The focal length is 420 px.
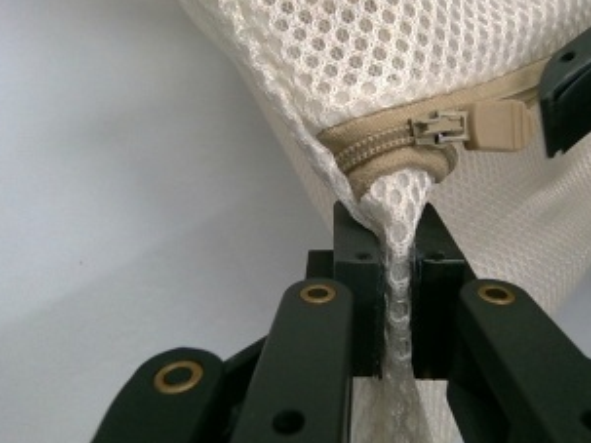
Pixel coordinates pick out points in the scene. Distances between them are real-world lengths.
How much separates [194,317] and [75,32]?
118mm

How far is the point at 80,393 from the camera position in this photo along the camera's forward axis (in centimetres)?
11.9

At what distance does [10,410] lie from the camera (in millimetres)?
114

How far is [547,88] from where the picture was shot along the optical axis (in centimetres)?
8.6

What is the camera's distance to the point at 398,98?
9.5 cm

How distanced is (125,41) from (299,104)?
110mm

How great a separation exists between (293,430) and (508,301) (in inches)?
1.67

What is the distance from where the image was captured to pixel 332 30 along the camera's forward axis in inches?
3.83

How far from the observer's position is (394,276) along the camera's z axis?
0.09 meters

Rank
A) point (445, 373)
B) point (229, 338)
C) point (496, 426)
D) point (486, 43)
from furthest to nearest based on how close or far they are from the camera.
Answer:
1. point (229, 338)
2. point (486, 43)
3. point (445, 373)
4. point (496, 426)

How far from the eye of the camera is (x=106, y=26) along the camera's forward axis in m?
0.17

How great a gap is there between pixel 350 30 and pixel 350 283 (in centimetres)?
5.9

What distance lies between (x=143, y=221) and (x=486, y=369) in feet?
0.38

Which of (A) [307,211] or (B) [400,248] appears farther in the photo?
(A) [307,211]

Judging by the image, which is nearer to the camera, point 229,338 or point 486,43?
point 486,43

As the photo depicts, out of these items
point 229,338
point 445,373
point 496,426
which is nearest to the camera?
point 496,426

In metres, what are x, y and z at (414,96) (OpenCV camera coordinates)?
(0.028, -0.029, 0.096)

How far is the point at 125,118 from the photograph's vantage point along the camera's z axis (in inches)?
6.21

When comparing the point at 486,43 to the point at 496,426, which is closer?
the point at 496,426

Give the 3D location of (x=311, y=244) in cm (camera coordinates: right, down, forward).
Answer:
(0.6, 0.8, 15.4)

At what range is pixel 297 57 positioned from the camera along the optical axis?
3.80 inches

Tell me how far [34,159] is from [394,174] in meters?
0.12

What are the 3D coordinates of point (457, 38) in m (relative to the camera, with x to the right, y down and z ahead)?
(0.040, -0.045, 0.100)
